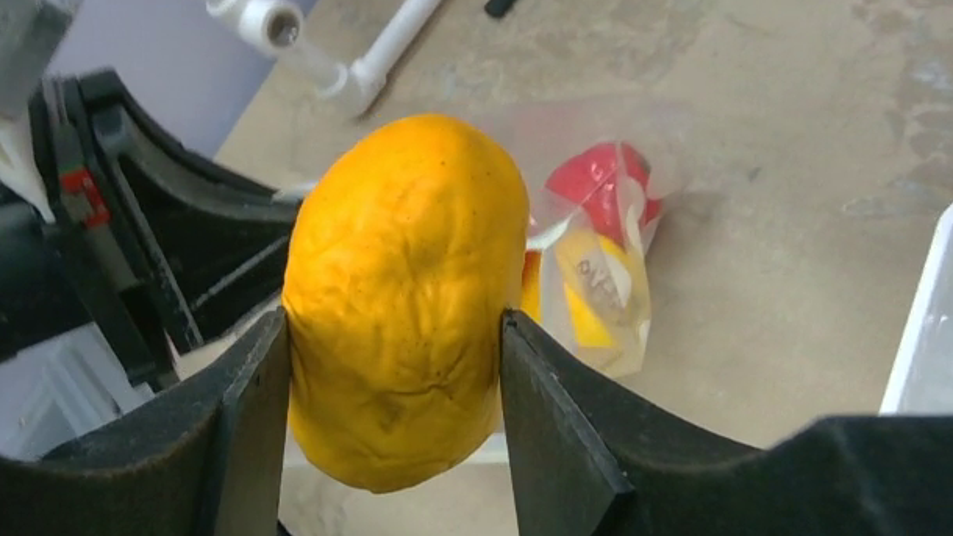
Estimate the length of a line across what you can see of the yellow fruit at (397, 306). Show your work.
Physical size: about 8.0 cm
Endpoints: (367, 489), (429, 114)
Apparent size = sqrt((429 - 367)^2 + (489 - 114)^2) = 380 px
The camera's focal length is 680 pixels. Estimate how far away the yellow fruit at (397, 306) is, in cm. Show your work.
Distance from the camera = focal length * physical size / apparent size = 680 * 8.0 / 380 = 14.3 cm
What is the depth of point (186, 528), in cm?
6.9
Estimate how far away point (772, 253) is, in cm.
39.4
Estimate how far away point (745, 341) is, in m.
0.384
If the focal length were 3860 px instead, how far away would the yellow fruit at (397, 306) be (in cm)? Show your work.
Distance from the camera = focal length * physical size / apparent size = 3860 * 8.0 / 380 = 81.3 cm
